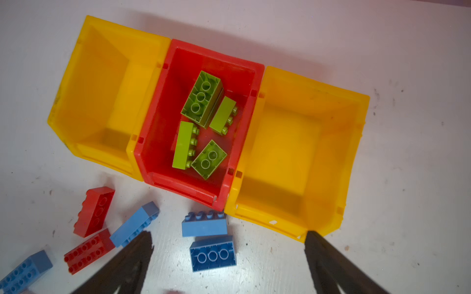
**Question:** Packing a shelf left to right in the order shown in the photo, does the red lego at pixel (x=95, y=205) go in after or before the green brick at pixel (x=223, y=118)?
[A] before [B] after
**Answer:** [A] before

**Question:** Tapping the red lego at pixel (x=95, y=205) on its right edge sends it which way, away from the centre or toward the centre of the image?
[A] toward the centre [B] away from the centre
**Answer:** [B] away from the centre

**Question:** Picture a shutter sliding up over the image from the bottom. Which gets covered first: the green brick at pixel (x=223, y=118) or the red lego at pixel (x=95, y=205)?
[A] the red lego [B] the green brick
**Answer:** [A] the red lego

